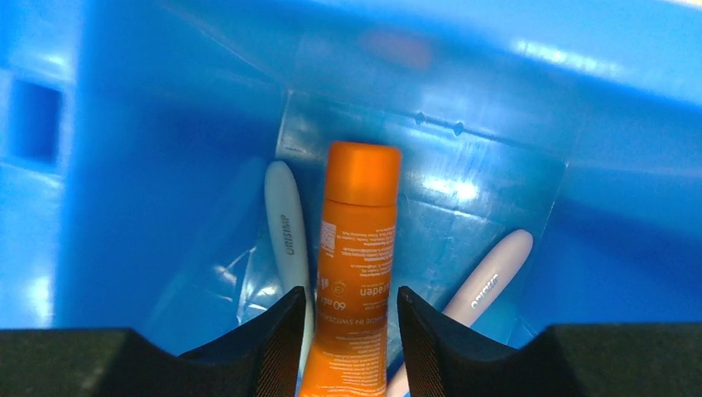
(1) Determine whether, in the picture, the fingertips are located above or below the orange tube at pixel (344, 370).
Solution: Above.
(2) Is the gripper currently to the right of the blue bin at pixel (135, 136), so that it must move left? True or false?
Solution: True.
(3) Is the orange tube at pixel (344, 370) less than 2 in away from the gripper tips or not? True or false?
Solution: True.
